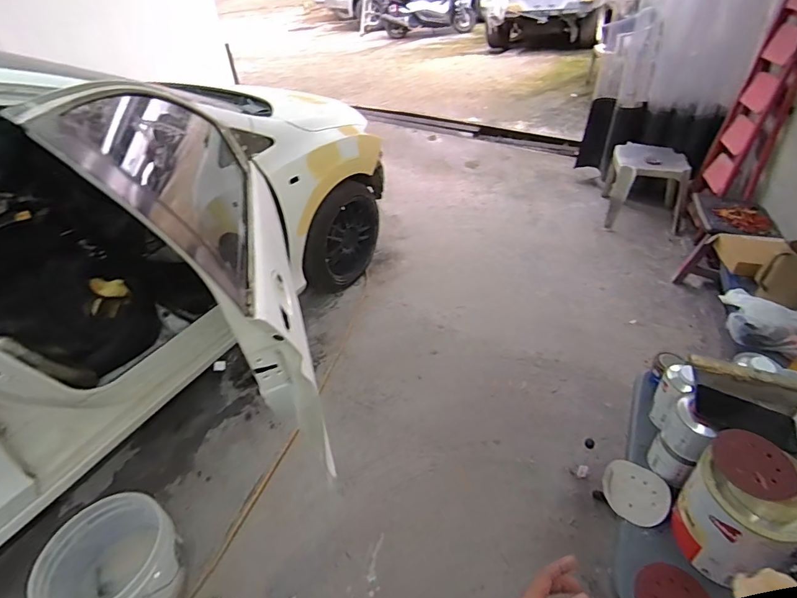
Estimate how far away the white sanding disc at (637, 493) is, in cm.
91.1
